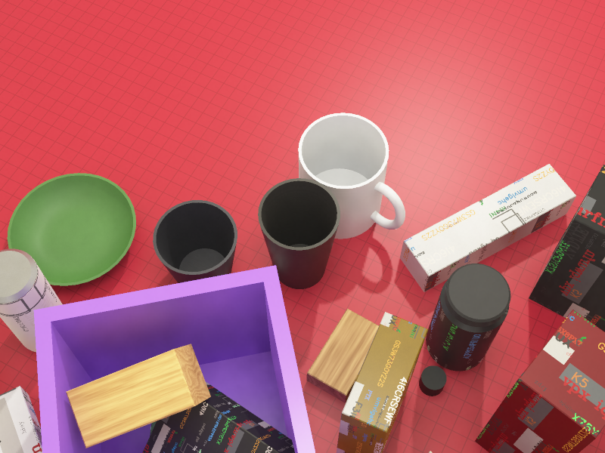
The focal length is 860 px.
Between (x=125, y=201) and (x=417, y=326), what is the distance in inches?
14.66

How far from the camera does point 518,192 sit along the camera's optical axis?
895 mm

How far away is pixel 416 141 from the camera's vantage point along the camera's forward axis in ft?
3.197

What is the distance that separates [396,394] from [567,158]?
427 millimetres

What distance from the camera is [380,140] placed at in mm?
862

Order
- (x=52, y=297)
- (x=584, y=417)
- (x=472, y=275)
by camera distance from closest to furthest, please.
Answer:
1. (x=584, y=417)
2. (x=472, y=275)
3. (x=52, y=297)

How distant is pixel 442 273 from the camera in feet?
2.847

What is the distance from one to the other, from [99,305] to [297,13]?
0.519 meters

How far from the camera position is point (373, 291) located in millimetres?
887

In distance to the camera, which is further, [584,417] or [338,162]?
[338,162]

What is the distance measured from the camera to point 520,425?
0.707 meters

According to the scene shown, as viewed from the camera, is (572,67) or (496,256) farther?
(572,67)

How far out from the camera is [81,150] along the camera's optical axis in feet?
3.183

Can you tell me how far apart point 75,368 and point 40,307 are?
6.8 centimetres

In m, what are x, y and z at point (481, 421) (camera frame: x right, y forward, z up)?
(0.172, 0.823, -0.188)

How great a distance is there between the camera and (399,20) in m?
1.059

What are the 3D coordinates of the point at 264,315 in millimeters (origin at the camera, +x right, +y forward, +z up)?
(-34, 769, -80)
